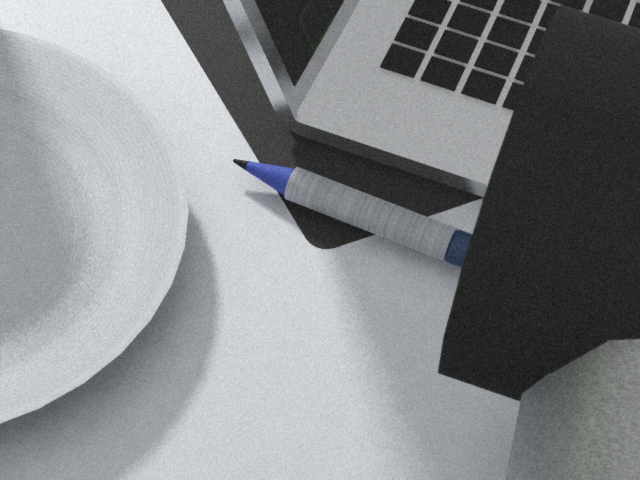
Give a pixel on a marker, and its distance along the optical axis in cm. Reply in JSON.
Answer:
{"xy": [364, 211], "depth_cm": 64.5}

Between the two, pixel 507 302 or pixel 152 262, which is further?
pixel 152 262

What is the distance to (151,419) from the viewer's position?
0.589 meters

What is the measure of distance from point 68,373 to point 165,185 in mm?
98

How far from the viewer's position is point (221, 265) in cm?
63.8

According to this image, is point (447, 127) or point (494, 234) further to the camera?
point (447, 127)

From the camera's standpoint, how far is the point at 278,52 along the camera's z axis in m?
0.664

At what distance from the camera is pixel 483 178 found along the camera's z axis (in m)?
0.663

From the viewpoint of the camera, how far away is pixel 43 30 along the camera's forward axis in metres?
0.716

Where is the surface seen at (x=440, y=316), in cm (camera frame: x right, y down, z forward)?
(4.8, 3.1, 63.0)

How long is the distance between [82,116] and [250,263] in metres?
0.099

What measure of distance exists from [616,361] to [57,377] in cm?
32.2

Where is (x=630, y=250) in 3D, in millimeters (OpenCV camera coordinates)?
(57, 2, 292)

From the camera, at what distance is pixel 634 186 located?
29.3 cm

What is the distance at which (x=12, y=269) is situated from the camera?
62.4cm

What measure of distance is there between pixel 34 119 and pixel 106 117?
3.1 cm

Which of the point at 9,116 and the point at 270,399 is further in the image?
the point at 9,116

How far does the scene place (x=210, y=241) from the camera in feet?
2.118
